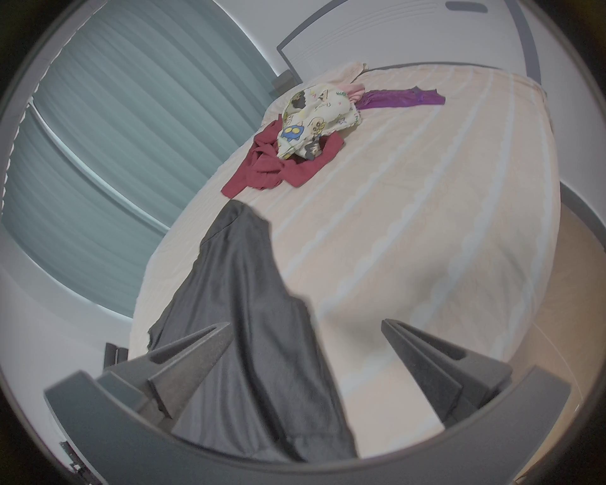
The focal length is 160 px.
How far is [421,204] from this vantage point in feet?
0.535

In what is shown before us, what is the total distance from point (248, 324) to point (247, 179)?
0.361 metres

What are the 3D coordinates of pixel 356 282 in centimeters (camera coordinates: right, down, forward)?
(5.7, 4.2, 16.5)

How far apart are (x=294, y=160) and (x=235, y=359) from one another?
14.64 inches

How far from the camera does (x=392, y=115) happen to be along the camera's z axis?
11.28 inches

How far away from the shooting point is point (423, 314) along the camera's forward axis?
0.115 m

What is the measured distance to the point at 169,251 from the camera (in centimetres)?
70.2

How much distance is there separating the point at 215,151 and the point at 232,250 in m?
1.415

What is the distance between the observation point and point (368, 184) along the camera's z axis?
0.223 m

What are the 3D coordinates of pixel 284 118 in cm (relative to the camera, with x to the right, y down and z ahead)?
(-4.3, -30.2, 33.9)

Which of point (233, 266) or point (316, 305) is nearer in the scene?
point (316, 305)

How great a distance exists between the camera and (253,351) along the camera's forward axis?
0.576 feet

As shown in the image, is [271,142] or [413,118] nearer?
[413,118]

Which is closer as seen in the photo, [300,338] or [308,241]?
[300,338]

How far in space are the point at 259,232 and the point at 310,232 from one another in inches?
4.04

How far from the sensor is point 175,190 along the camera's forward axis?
1.231m

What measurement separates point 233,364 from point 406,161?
382mm

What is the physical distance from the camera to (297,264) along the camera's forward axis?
22.0 cm

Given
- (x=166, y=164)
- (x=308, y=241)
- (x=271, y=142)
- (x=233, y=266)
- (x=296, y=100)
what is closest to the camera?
(x=308, y=241)

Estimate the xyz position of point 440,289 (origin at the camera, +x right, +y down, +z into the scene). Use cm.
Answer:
(12.3, 4.2, 11.5)

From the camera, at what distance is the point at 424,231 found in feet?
0.486

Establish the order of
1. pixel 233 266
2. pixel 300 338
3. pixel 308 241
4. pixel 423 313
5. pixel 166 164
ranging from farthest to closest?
pixel 166 164 > pixel 233 266 > pixel 308 241 > pixel 300 338 > pixel 423 313

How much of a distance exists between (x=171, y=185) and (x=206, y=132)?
567mm
